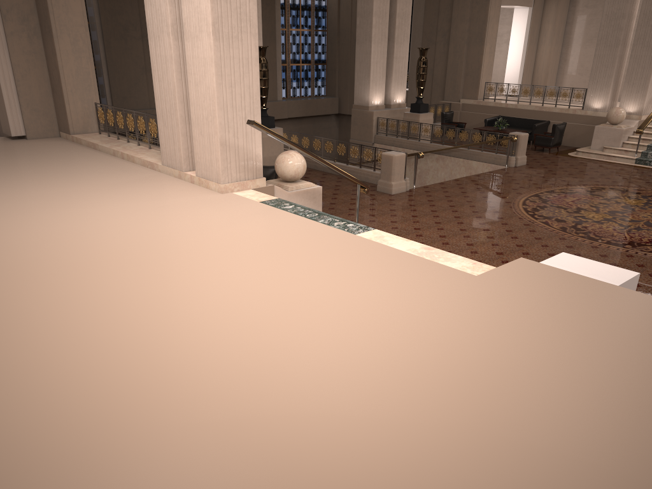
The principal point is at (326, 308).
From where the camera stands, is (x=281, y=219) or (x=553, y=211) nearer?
(x=281, y=219)

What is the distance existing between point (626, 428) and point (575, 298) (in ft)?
5.89

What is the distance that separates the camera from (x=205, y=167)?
7.88 meters

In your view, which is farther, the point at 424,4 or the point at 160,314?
the point at 424,4

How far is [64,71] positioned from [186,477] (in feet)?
36.1

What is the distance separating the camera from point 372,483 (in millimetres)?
2660

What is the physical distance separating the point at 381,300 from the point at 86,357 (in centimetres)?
224

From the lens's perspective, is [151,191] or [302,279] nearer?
[302,279]

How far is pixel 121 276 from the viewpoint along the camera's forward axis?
16.3 ft

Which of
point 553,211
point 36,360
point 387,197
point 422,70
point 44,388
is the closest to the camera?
point 44,388

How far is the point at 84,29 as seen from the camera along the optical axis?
11.1m

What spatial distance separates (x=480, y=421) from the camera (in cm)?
311

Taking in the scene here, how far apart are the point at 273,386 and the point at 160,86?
6424 millimetres

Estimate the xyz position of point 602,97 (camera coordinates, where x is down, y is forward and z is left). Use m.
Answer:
(-6.39, 16.93, -8.33)

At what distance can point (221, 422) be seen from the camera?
10.1 feet

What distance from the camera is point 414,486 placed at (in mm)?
2646

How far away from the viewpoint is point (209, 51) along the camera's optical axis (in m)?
7.02

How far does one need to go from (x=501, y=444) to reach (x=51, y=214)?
19.5 ft

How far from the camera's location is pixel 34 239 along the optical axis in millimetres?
5862

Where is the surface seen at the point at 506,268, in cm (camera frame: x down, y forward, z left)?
(-38, 527, -170)

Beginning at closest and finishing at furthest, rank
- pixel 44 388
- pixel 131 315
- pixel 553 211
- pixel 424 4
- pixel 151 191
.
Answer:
1. pixel 44 388
2. pixel 131 315
3. pixel 151 191
4. pixel 553 211
5. pixel 424 4

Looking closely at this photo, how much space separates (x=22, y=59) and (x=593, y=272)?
11.3 m

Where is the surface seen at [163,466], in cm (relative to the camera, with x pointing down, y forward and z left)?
(77, 275, 79)
